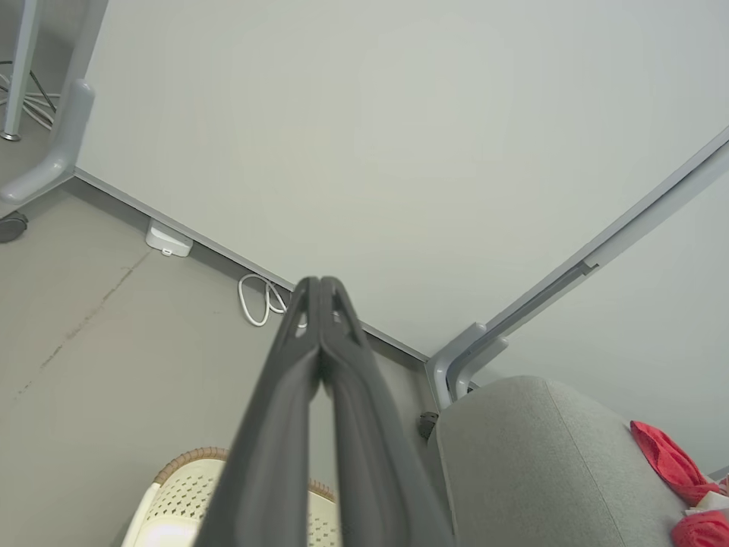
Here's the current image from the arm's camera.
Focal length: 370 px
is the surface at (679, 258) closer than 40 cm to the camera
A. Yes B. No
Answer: B
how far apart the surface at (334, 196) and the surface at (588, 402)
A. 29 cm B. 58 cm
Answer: B
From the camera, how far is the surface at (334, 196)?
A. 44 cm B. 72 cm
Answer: B
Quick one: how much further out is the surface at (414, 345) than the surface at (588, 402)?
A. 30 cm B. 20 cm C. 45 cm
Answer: A
